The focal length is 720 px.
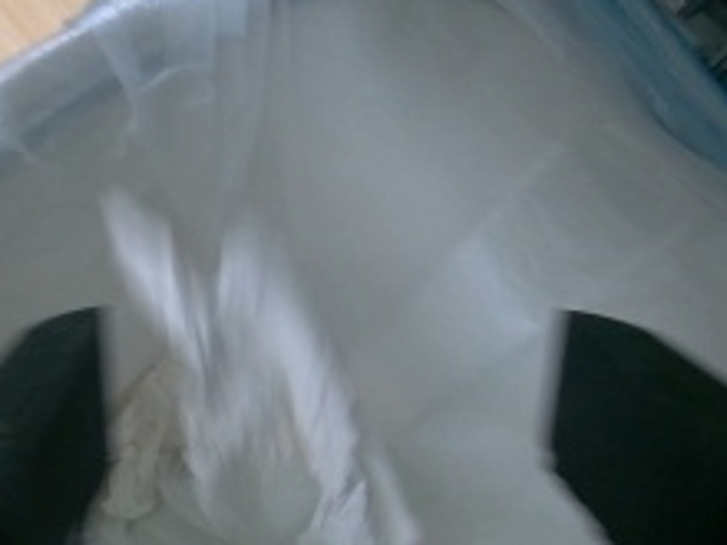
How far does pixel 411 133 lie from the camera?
0.747ft

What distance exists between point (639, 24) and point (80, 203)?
0.138m

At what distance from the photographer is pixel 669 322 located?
21.4 centimetres

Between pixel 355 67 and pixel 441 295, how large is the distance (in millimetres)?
97

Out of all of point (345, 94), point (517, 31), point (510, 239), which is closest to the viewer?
point (517, 31)

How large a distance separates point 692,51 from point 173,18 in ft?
0.382

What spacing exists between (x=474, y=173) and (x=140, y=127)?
110mm

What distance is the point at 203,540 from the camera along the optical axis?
312 mm

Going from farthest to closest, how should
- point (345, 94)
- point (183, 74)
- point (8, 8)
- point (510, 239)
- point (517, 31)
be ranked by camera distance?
point (8, 8) > point (510, 239) > point (345, 94) > point (517, 31) > point (183, 74)

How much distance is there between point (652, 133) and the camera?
0.186 meters

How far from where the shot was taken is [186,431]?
1.009 feet

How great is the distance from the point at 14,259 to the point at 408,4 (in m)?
0.118

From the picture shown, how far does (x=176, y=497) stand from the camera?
0.310 metres

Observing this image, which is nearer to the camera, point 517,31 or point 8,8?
point 517,31

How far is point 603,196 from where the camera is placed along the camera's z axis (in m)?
0.209

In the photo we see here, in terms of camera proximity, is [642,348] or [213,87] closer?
[642,348]

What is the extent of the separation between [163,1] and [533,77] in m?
0.100

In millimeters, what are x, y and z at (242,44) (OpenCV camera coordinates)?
(-30, -56, 176)

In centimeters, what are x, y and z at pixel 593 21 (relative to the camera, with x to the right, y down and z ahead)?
(5.3, -5.9, 18.1)

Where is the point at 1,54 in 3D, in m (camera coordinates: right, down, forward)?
(-0.214, -0.130, 0.406)

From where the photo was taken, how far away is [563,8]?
0.600 ft

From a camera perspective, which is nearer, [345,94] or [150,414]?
[345,94]

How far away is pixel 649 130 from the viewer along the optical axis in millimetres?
186
